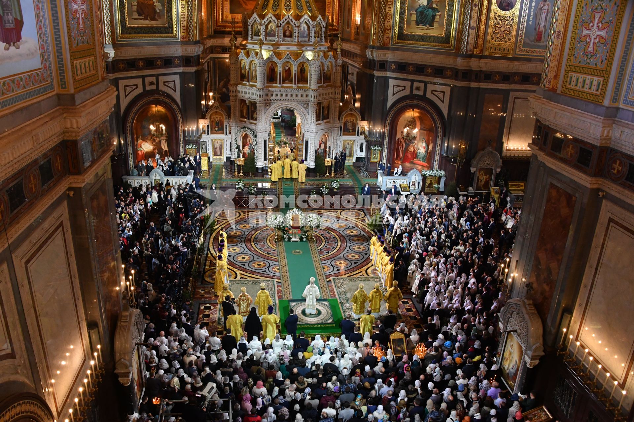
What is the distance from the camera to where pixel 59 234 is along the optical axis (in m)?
8.42

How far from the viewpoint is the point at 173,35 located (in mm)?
25625

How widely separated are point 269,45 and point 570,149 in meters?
19.7

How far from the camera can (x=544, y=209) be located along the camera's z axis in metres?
11.3

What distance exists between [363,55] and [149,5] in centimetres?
1155

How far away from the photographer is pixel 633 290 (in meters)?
9.06

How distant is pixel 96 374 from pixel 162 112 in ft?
62.5

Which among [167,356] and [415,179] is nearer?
[167,356]

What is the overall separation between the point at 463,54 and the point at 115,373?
20.2m

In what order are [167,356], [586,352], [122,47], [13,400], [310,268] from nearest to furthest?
[13,400] → [586,352] → [167,356] → [310,268] → [122,47]

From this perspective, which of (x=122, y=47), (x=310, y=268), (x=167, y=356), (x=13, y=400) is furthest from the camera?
(x=122, y=47)

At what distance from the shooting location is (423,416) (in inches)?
422

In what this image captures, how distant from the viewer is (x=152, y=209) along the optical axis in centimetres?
2180

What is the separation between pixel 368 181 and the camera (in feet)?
89.8

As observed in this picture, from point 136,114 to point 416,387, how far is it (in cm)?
1947

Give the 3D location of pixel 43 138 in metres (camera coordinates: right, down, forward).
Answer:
(-3.87, -1.03, 7.56)

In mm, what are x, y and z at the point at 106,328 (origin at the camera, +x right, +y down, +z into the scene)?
(-3908, 2182, 9898)

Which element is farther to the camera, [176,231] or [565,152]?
[176,231]

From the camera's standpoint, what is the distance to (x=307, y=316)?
618 inches

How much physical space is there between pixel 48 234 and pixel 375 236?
489 inches

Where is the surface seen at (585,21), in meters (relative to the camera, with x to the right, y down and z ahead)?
(5.14, -3.63, 10.21)

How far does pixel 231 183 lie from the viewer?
26422 mm

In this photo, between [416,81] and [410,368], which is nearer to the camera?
[410,368]
